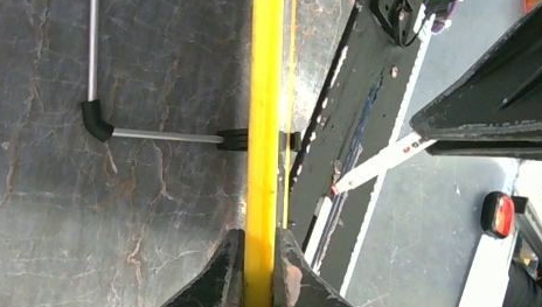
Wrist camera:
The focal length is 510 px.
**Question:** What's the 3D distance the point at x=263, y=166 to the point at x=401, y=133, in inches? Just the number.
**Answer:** 18.6

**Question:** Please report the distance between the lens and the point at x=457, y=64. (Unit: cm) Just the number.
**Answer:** 64.5

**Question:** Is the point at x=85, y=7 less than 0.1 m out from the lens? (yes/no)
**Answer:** No.

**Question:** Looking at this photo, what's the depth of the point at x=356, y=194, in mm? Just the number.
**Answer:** 496

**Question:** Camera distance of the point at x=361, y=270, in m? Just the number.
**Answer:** 0.514

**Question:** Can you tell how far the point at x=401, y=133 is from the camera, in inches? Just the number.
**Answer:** 21.8

